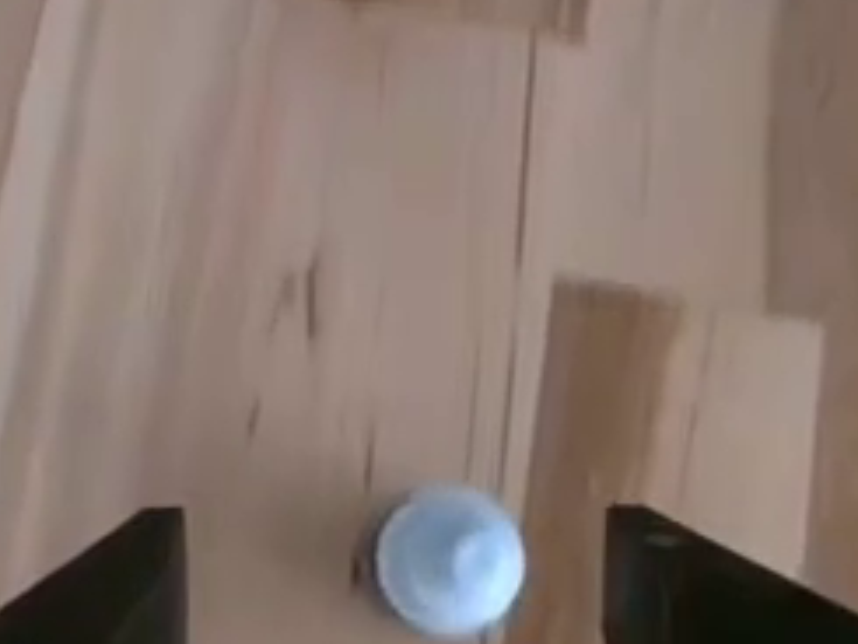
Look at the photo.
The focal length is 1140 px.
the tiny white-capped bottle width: 0.8 in.
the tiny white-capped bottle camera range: 5.2 in.
